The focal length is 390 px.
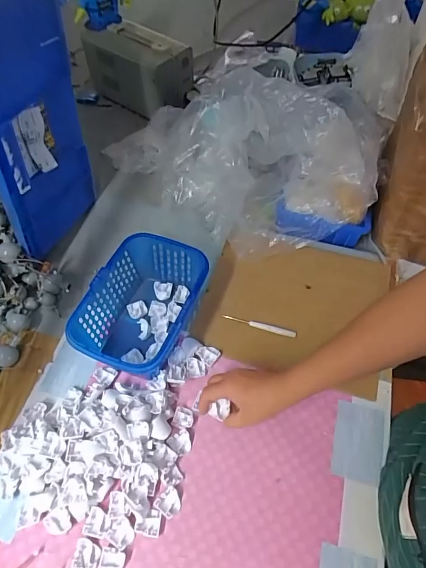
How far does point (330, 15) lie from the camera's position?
41.57 inches

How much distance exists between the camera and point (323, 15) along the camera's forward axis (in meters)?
1.041

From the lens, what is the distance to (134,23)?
929mm

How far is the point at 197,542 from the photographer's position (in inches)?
20.07

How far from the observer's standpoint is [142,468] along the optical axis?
519 mm

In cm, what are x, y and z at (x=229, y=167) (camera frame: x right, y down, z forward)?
(3.1, -21.7, 72.9)

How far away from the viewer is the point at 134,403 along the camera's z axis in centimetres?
56.3

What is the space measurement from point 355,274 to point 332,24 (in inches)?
30.97

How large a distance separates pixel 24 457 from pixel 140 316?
0.269 metres

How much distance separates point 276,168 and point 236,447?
1.802ft

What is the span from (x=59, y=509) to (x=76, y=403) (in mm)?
141

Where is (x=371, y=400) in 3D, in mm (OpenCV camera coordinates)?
(245, 181, 605)

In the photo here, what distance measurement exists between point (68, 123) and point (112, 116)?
387mm

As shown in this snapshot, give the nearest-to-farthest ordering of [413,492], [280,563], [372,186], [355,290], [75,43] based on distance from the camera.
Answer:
[413,492], [280,563], [372,186], [355,290], [75,43]

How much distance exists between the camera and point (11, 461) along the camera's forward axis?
1.800 ft

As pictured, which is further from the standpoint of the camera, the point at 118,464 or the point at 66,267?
the point at 66,267

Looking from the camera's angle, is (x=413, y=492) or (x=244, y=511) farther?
(x=244, y=511)

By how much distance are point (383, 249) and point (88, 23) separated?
83.2cm

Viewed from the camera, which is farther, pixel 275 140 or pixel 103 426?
pixel 275 140

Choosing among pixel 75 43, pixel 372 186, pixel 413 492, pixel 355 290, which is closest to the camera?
pixel 413 492

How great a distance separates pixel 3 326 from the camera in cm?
63.8

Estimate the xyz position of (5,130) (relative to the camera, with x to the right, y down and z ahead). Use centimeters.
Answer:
(-28.4, -21.0, 53.4)

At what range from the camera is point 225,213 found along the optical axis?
0.754 meters
